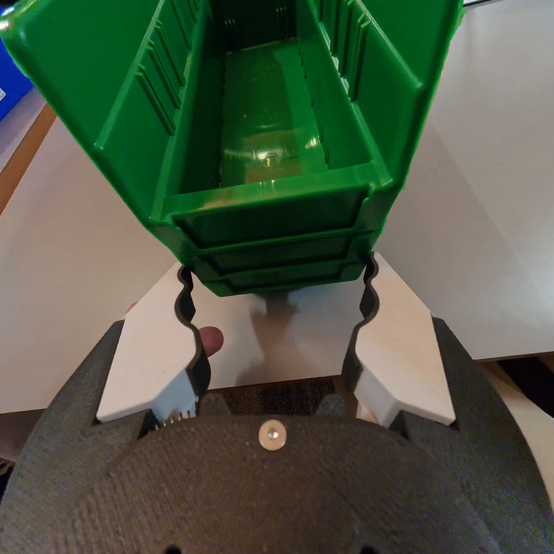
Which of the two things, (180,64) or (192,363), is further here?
(180,64)

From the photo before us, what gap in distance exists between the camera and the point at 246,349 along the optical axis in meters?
0.17

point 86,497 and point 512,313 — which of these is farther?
point 512,313

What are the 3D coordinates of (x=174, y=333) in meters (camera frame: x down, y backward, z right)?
(0.019, -0.079, -0.035)

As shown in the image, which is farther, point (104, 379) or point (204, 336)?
point (204, 336)

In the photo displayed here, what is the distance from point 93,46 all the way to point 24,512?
0.403ft

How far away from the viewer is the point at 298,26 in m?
0.22

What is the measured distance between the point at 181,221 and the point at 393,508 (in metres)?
0.10

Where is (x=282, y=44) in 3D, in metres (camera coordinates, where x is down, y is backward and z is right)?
(-0.241, -0.241, 0.005)

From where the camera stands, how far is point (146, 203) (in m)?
0.09

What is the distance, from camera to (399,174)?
8.1cm

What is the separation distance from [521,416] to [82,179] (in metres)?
0.51

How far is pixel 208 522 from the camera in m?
0.04

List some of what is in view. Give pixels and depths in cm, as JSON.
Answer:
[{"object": "nested green bins", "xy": [269, 150], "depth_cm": 18.2}]

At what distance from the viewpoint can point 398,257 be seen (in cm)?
18.4

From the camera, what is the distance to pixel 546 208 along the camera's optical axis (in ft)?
0.60

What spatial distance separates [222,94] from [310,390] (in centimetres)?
26.2

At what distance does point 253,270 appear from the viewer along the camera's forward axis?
5.02 inches
